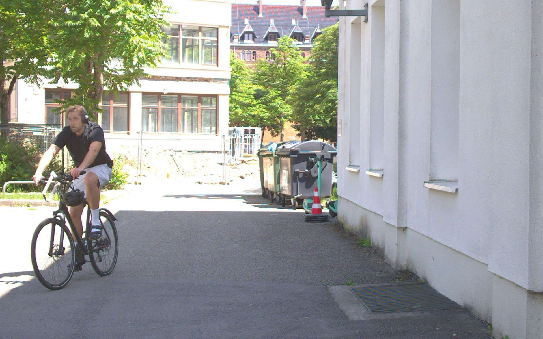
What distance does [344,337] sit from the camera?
7.38m

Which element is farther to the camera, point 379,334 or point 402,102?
point 402,102

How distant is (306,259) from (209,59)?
4828 cm

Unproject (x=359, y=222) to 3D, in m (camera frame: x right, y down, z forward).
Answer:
(1.39, 0.87, 14.97)

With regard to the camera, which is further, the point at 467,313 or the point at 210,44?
the point at 210,44

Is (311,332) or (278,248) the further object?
(278,248)

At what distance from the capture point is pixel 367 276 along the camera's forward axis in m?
10.5

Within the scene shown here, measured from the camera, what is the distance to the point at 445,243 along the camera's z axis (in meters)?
9.09

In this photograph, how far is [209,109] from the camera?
5945 cm

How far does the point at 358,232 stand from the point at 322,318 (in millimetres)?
7023

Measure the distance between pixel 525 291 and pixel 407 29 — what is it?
485 cm

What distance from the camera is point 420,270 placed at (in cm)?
1027

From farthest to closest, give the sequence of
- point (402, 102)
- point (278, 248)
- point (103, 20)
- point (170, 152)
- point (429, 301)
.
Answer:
point (170, 152) → point (103, 20) → point (278, 248) → point (402, 102) → point (429, 301)

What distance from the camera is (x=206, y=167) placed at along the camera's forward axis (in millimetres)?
47018

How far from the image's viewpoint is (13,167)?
26.3 meters

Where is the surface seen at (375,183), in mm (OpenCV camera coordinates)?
(1462, 243, 13341)

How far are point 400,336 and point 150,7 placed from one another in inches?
752

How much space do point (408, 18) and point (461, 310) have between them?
356 centimetres

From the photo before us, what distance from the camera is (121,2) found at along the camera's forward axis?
85.2ft

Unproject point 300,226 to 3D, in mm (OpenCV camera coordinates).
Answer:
(514, 1011, 16146)

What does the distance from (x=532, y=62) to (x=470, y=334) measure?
2.20 metres

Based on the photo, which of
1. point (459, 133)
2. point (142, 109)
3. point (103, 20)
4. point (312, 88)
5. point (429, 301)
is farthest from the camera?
point (312, 88)

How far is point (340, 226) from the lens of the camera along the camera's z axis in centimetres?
1621
